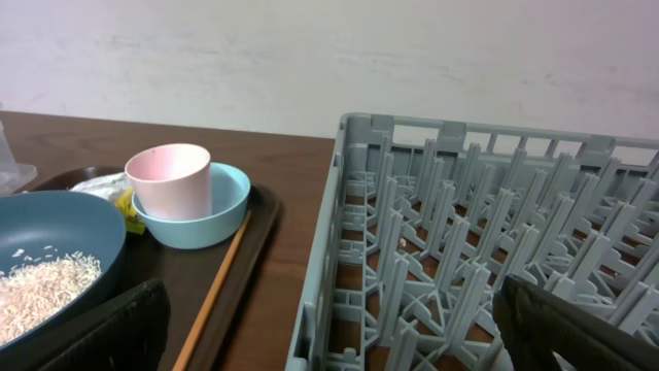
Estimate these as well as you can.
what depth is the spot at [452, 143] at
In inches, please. 17.5 inches
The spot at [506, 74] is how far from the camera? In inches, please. 21.0 inches
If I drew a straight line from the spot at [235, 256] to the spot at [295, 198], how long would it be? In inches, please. 5.1 inches
